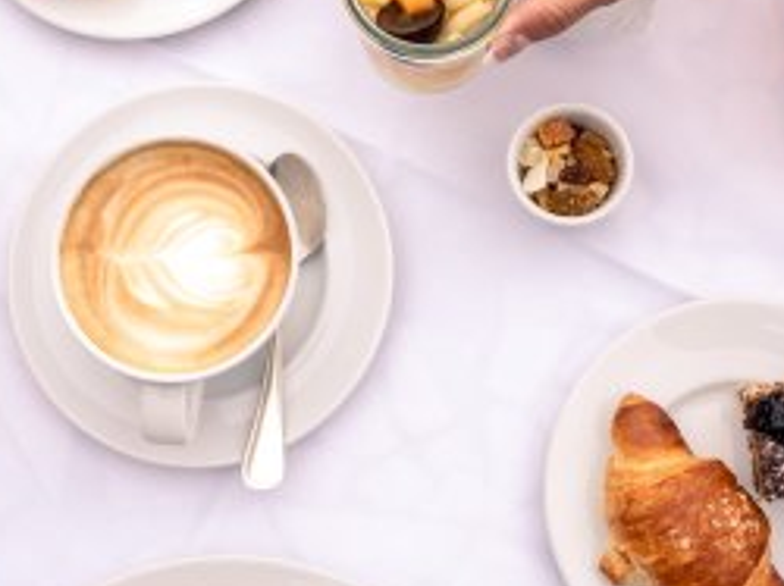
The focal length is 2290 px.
Q: Determine the physical width of the cappuccino cup @ (174, 271). Give it in centimeters.
A: Approx. 9.7cm.
Q: Determine the physical width of the coffee saucer @ (308, 324). Give it in centimeters.
A: Approx. 16.3cm.
Q: If you stretched a string from the plate with croissant and cake @ (738, 493) straight to the coffee saucer @ (308, 324), how long would it be (centimeters)?
A: Approx. 19.2cm.
Q: Let me know the length of the small spoon on saucer @ (271, 374). Give it in centimeters.
A: Approx. 13.4cm.
